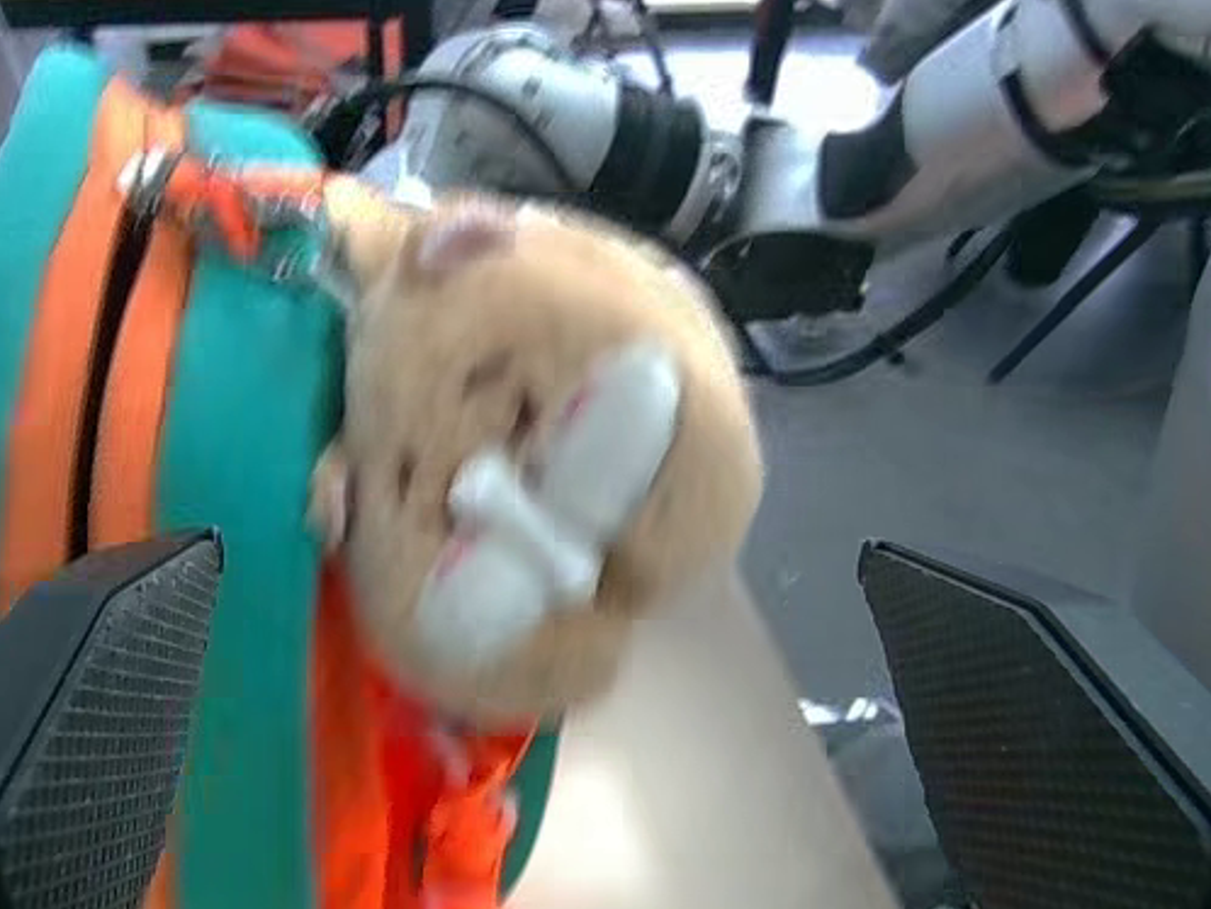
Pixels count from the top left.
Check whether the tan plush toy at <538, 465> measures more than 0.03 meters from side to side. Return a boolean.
true
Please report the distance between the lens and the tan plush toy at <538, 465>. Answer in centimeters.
15.6 centimeters
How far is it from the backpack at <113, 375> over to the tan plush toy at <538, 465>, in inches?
2.7 inches
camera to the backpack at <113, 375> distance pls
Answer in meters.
0.153 meters
